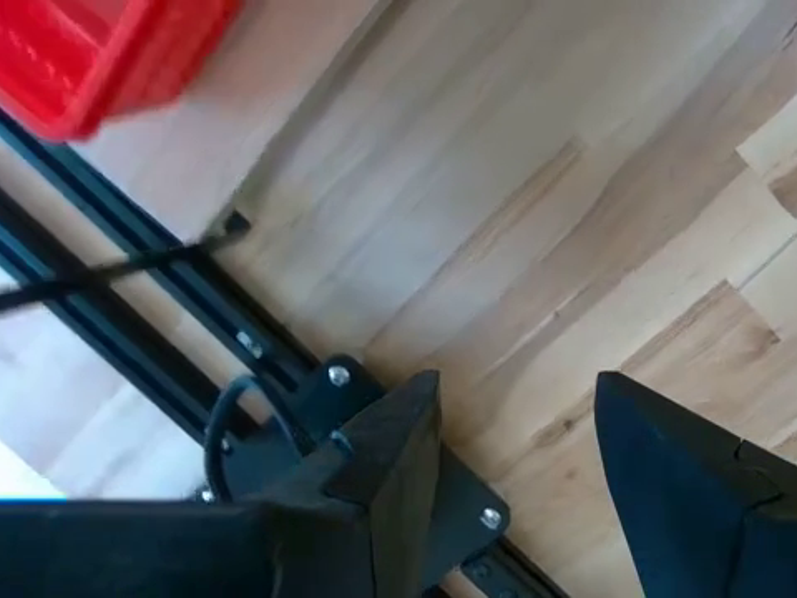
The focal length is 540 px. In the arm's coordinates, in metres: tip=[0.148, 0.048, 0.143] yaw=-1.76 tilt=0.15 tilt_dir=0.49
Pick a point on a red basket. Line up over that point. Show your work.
Red basket: pixel (73, 60)
Spot straight below the gripper: (531, 270)
Error right in the image ≈ -0.160 m
Error up in the image ≈ 0.084 m
Image right, in the arm's axes = (cos(yaw), sin(yaw)) = (cos(-1.76), sin(-1.76)) = (-0.188, -0.982)
Image up, in the arm's axes = (-sin(yaw), cos(yaw)) = (0.982, -0.188)
Move = error right * image right + error up * image up = -0.160 * (-0.188, -0.982) + 0.084 * (0.982, -0.188) = (0.113, 0.141) m
Target = tip + move = (0.148, 0.048) + (0.113, 0.141) = (0.261, 0.189) m
Length of the move = sqrt(0.113^2 + 0.141^2) = 0.181 m
Lined up to begin with (within 0.02 m)? 0.181 >= 0.02, so no
